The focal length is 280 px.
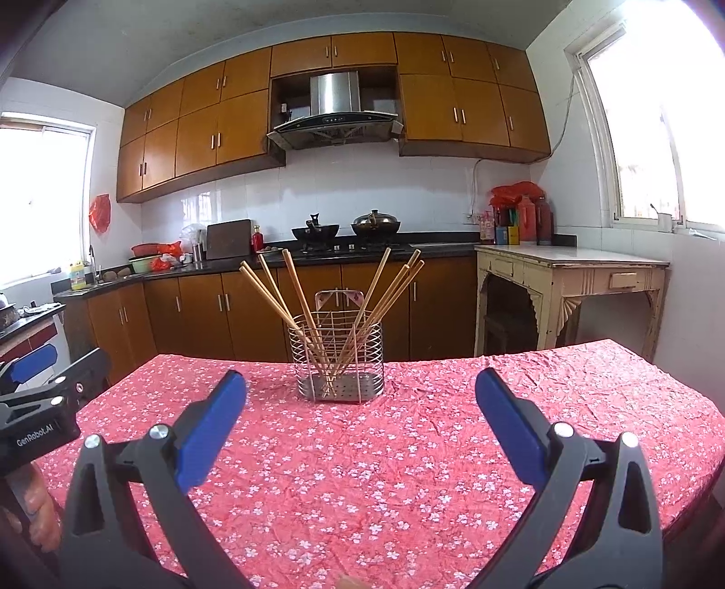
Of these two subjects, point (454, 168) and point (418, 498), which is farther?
point (454, 168)

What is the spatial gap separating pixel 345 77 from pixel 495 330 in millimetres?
1831

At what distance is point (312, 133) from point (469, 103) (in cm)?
106.4

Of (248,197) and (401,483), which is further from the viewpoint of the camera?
(248,197)

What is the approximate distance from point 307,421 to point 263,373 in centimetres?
19.1

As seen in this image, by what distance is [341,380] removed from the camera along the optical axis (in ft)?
1.414

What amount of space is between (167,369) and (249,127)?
167.4 centimetres

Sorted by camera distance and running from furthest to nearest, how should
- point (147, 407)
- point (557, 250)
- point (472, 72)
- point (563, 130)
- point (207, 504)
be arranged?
1. point (472, 72)
2. point (563, 130)
3. point (557, 250)
4. point (147, 407)
5. point (207, 504)

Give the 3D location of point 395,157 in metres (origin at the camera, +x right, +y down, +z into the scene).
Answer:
(0.250, -1.019, 1.876)

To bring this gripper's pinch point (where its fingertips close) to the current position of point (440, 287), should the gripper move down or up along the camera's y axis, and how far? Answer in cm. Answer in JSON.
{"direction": "up", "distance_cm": 8.5}

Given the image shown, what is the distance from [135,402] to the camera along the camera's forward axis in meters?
0.363

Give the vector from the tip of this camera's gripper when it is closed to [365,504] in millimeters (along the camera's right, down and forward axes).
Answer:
(3, 176, 96)

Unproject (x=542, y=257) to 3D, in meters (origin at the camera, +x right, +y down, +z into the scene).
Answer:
(0.584, -0.123, 0.757)

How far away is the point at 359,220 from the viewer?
1682 millimetres

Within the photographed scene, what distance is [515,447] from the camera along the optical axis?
0.235 ft

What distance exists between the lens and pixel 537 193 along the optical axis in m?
1.647

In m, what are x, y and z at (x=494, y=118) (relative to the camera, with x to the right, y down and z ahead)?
(0.890, -1.190, 1.437)

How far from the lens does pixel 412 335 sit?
1.580 m

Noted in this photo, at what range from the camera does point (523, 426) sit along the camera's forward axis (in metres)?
0.070

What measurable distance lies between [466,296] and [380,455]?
1356mm

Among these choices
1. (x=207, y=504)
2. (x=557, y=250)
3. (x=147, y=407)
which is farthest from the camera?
(x=557, y=250)

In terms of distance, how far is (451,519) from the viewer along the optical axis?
7.58 inches

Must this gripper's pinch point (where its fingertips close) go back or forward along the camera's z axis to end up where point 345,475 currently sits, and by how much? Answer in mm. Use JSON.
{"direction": "forward", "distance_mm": 138}

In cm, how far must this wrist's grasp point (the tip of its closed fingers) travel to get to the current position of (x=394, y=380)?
37.3

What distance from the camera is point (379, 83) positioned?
165.6 centimetres

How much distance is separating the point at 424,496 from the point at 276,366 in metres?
0.400

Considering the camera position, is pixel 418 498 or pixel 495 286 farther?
pixel 495 286
